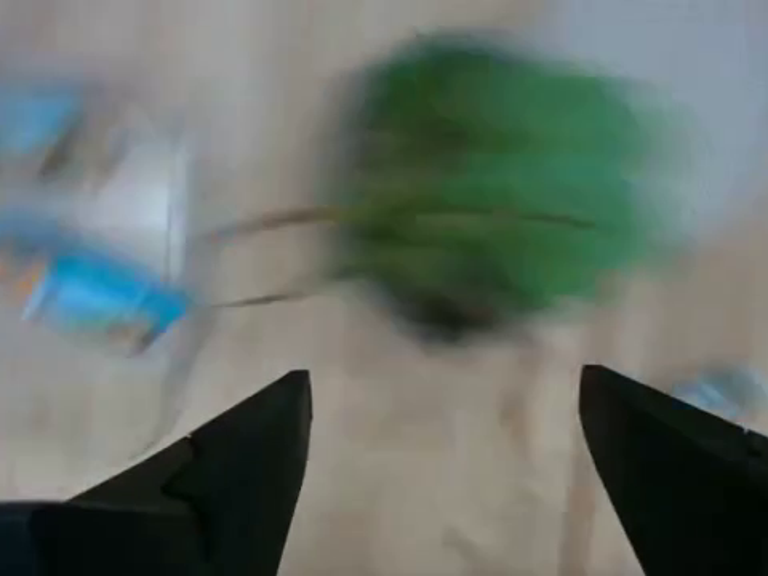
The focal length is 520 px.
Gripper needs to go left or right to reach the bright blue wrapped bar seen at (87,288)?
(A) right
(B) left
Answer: B
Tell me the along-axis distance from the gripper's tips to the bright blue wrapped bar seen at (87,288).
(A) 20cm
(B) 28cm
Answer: A
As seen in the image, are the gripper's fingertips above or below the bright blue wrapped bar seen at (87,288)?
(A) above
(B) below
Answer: B
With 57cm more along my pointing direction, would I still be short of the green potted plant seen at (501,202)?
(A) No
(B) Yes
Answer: A
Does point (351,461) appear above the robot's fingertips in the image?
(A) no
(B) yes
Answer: A
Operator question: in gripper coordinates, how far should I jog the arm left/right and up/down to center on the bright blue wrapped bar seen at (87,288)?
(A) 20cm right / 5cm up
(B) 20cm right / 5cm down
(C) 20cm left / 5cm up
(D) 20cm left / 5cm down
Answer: D
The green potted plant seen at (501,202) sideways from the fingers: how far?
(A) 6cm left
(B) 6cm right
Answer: B
